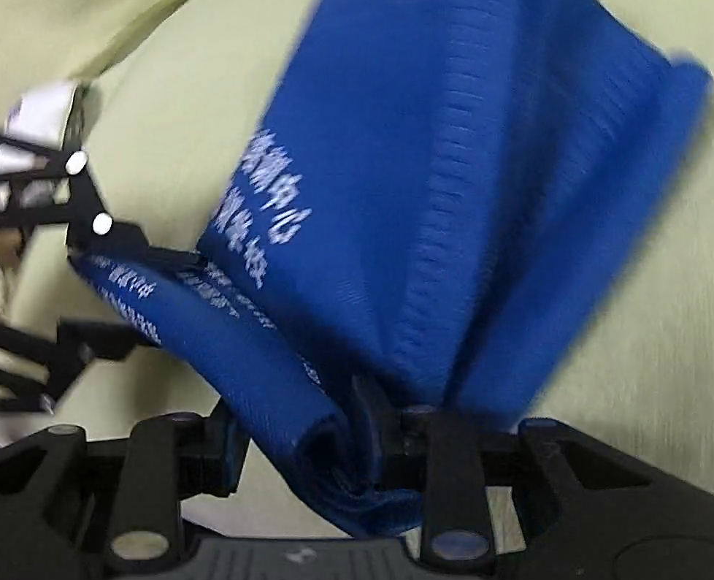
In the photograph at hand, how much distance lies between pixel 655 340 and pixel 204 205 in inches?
9.16

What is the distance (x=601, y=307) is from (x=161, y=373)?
0.642ft

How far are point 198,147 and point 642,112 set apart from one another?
268 millimetres

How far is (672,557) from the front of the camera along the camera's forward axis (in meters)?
0.052

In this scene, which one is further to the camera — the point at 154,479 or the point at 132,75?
the point at 132,75

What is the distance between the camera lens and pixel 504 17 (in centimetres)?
13.4

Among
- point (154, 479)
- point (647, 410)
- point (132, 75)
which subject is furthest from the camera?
point (132, 75)

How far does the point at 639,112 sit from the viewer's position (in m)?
0.144

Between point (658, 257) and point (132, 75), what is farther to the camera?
point (132, 75)

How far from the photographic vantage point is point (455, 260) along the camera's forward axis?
0.135 metres

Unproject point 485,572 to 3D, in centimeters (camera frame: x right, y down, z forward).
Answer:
(1.6, 3.3, 5.7)

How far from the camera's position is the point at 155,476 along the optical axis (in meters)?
0.072

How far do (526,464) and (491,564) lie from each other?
0.031m

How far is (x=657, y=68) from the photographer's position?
14.4 centimetres

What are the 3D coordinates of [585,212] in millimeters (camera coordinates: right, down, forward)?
(66, -21, 145)

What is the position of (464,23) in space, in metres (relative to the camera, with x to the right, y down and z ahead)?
(0.032, -0.074, 0.138)

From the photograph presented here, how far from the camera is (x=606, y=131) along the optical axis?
0.150 m

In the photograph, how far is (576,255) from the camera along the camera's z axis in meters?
0.141

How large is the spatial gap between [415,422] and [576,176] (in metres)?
0.096

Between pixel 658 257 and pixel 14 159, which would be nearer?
pixel 658 257

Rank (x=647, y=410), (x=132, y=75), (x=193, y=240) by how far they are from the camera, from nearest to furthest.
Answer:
(x=647, y=410) → (x=193, y=240) → (x=132, y=75)

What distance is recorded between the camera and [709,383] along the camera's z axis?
0.371 feet

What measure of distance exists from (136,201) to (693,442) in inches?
13.56
